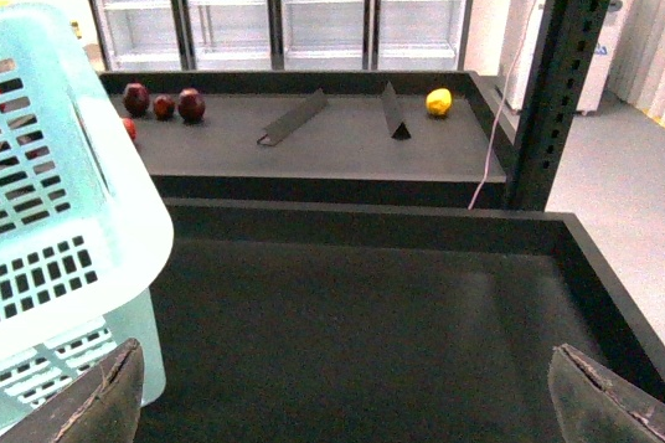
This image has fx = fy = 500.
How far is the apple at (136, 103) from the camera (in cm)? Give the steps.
Actual span: about 8.9 cm
Edges: (136, 83), (136, 116)
Apparent span = 116 - 83 = 33 px
Depth = focal length * actual span / apparent span = 500 * 8.9 / 33 = 134.8 cm
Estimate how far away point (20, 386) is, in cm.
24.0
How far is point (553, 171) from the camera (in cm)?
79.1
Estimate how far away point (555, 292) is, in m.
0.755
